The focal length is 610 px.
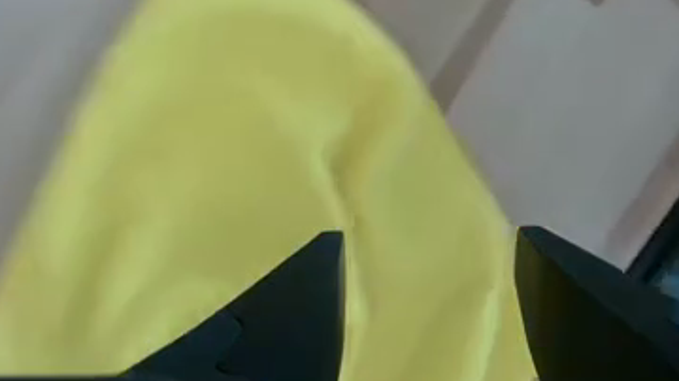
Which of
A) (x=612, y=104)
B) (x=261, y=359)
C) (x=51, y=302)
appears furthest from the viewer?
(x=612, y=104)

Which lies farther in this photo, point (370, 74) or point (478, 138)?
point (478, 138)

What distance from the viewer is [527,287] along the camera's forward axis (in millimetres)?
98

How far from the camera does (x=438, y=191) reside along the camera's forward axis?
0.264 metres

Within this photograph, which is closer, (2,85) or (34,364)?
(2,85)

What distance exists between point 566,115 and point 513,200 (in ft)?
0.150

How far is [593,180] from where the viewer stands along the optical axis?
0.283m

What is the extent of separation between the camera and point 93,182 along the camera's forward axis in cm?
23.5

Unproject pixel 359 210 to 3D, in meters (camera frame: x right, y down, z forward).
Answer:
(0.009, 0.008, 0.256)

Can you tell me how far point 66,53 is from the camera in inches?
8.95

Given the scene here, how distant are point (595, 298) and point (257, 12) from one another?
0.597 ft

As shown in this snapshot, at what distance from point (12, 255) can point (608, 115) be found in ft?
0.852

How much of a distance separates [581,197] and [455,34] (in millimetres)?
101

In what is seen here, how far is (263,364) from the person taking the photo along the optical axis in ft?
0.204

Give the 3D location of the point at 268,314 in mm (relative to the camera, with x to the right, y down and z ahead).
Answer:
(-8, 15, 74)

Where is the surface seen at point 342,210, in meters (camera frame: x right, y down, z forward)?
(0.002, 0.008, 0.251)

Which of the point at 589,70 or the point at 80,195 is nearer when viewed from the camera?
the point at 80,195

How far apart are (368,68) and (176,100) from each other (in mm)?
75

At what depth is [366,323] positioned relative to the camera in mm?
268

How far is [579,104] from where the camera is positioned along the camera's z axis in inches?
10.69

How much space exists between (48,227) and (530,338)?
20.0 cm

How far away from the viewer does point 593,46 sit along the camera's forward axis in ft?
0.869

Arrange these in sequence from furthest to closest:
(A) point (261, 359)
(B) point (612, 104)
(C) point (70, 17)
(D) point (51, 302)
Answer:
(B) point (612, 104)
(D) point (51, 302)
(C) point (70, 17)
(A) point (261, 359)
